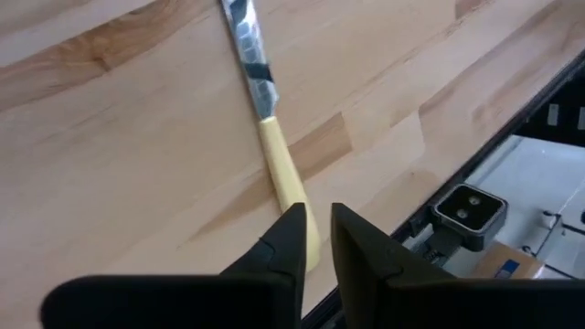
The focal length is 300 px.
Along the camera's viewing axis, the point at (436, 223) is 26.1 centimeters out.
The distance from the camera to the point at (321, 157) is 19.4 centimeters.
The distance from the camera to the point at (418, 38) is 21.0 centimeters.
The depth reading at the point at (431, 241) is 25.5 centimeters.
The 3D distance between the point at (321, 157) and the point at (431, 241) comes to 13.8 centimeters.
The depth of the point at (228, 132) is 15.6 centimeters.
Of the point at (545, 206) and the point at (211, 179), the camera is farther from the point at (545, 206).
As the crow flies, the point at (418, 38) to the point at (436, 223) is 15.5 centimeters.
